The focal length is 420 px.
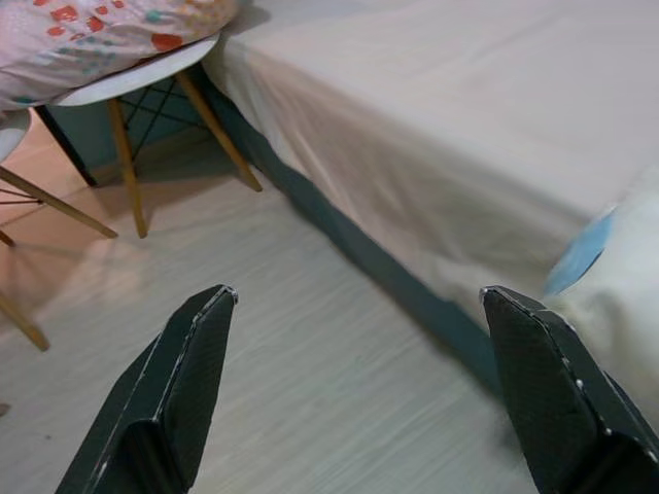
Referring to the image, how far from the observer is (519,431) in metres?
0.091

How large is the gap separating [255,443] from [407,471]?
25.8 cm

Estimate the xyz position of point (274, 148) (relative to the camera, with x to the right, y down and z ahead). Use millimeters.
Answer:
(-132, -219, 931)

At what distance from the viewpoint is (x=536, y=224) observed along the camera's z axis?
0.425 meters

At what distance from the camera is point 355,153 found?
678 mm

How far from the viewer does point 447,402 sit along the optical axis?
71.4 cm

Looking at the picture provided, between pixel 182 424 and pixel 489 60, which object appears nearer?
pixel 182 424

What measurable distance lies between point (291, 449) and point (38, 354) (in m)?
0.667

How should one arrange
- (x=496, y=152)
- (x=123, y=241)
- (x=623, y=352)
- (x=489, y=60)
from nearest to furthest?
(x=623, y=352) → (x=496, y=152) → (x=489, y=60) → (x=123, y=241)

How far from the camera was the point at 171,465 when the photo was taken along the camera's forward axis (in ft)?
0.233

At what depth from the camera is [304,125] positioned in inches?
30.97

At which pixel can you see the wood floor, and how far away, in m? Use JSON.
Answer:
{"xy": [299, 359], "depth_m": 0.824}

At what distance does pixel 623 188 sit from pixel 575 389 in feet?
1.266

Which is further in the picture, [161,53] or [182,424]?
[161,53]

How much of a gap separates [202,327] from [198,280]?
0.998 m

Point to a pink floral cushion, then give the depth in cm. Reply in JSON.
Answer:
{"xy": [94, 36], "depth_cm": 84.2}

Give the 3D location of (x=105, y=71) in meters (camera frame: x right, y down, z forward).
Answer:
(-0.490, -0.377, 0.893)

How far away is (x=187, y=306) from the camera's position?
0.094 metres

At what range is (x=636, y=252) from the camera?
28.0 centimetres

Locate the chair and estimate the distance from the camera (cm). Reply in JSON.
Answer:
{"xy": [122, 84], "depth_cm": 89.7}
